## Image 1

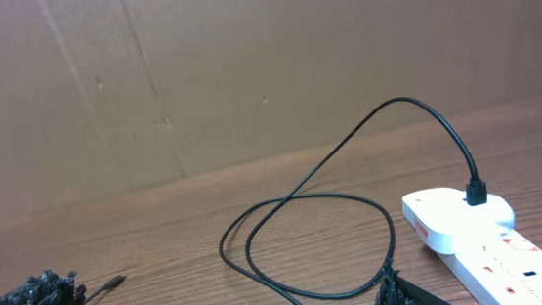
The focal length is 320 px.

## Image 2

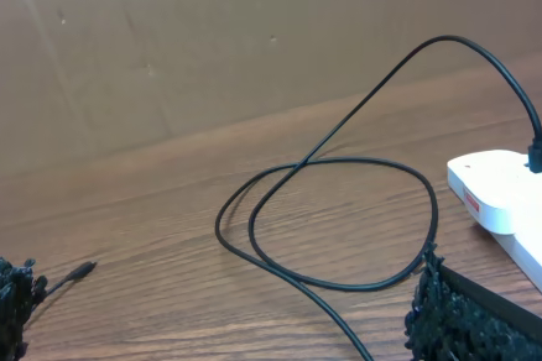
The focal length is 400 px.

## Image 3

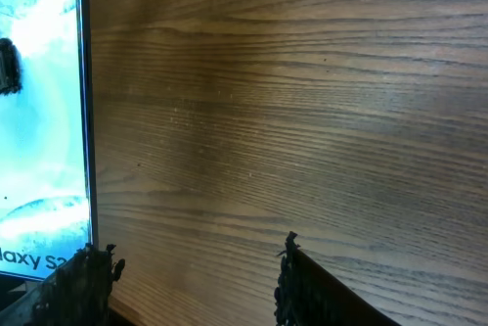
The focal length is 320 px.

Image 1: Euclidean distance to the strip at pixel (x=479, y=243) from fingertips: 280 millimetres
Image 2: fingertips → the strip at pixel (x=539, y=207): 267 millimetres
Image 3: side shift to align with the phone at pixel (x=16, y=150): 85 millimetres left
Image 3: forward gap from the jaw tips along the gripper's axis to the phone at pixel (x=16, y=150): 61 millimetres
